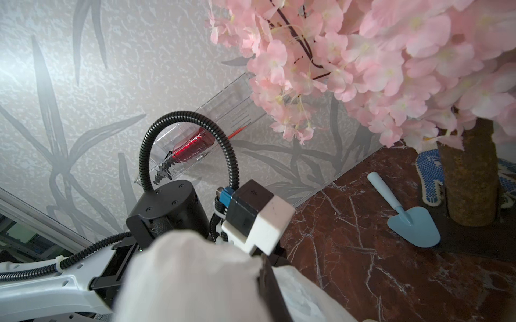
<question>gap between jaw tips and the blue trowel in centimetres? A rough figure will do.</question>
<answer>43</answer>
